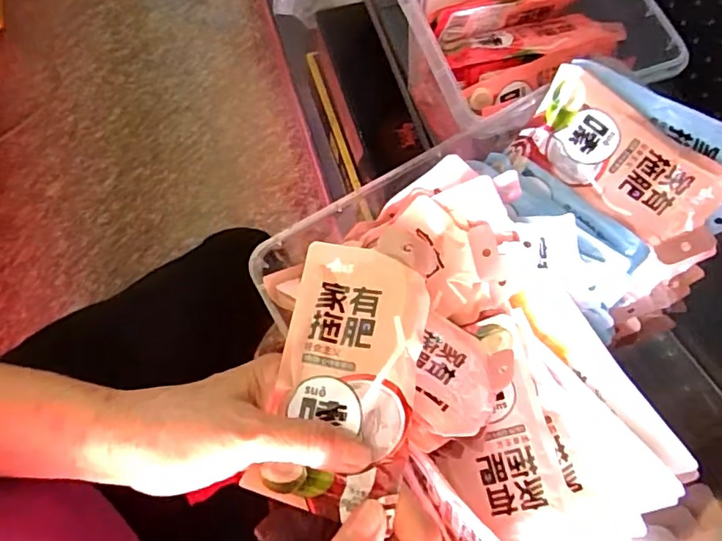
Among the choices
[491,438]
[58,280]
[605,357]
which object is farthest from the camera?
[58,280]

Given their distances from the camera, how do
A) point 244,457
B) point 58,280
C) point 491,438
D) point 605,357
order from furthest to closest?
point 58,280 > point 605,357 > point 491,438 > point 244,457

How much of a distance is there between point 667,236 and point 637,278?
0.036m

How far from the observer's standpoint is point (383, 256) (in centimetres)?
29.6

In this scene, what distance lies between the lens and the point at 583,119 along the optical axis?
0.375m

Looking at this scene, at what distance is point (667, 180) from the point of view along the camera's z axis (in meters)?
0.355

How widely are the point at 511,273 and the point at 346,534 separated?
193 millimetres

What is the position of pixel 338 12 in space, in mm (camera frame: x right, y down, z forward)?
(-36, -413, 853)

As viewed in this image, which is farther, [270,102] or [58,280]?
[270,102]

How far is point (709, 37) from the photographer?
0.541 meters

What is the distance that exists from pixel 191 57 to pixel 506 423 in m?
1.149

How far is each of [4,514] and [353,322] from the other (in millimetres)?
204

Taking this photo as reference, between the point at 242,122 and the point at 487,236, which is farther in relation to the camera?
the point at 242,122

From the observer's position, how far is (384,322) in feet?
0.923

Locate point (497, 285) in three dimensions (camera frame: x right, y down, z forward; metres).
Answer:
(0.089, 0.010, 0.350)

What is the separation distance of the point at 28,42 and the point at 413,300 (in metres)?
1.319

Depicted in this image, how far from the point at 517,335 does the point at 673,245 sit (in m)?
0.132

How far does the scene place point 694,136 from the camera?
13.76 inches

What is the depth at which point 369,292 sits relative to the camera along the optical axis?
291 millimetres

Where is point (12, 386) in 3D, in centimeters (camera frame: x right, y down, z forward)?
(-17.2, 5.7, 27.0)

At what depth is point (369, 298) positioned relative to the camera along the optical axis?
0.951ft

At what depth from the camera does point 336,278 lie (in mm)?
298

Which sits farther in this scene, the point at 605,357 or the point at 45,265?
the point at 45,265
